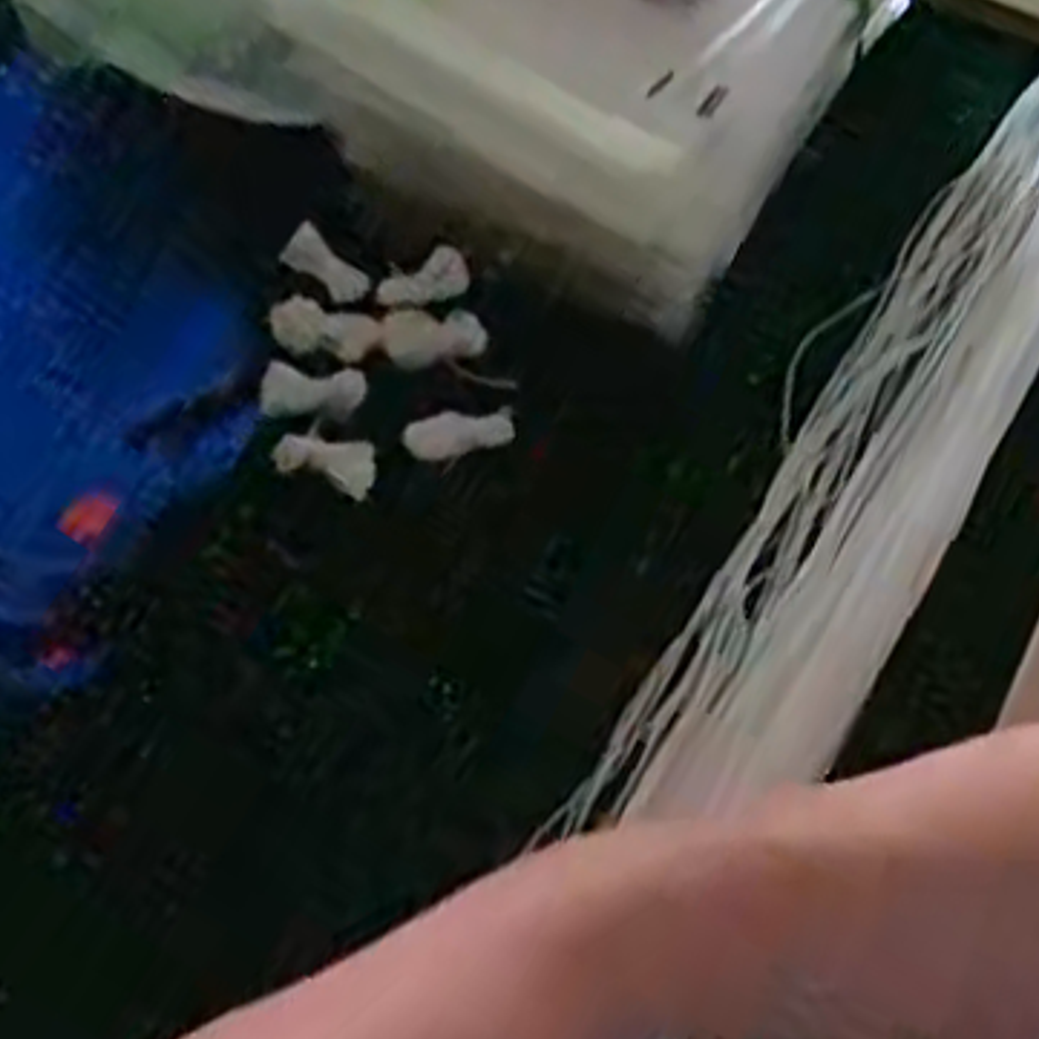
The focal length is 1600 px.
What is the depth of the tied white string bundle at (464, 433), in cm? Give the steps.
Edge pixels: (403, 448), (512, 414)
Real size ≈ 3.4 cm
Size in the image = sqrt((512 - 403)^2 + (448 - 414)^2) = 114 px
Depth = focal length * real size / size in the image = 1600 * 3.4 / 114 = 47.7 cm
